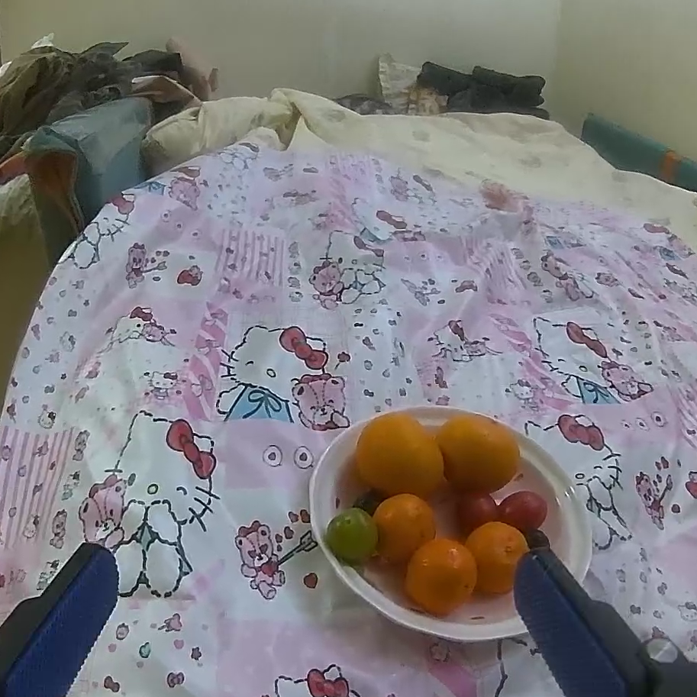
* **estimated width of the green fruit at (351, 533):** 0.032 metres
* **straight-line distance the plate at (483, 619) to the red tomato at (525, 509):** 0.088 metres
